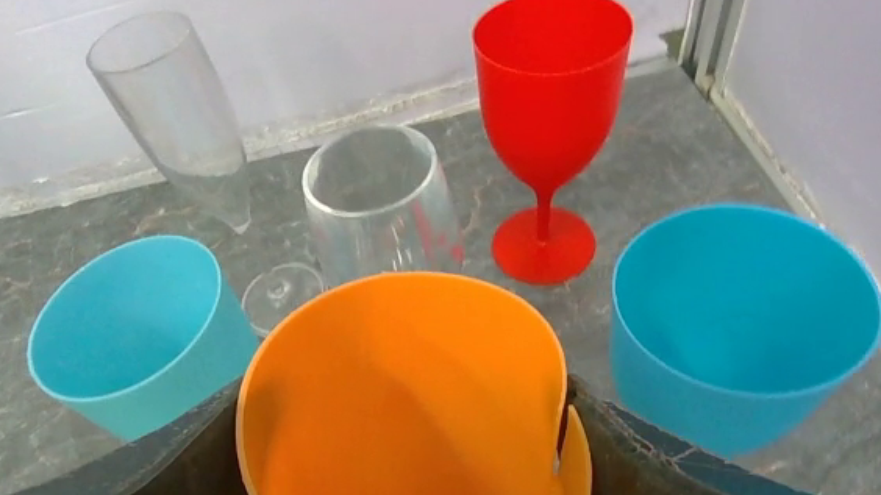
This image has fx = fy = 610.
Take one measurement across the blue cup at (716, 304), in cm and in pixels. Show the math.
Real span ~ 8.3 cm
Endpoints: (645, 229), (813, 408)
Span in the image = sqrt((813 - 645)**2 + (408 - 229)**2) = 245 px
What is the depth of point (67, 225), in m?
0.56
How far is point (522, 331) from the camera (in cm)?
14.8
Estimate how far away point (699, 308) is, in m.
0.27
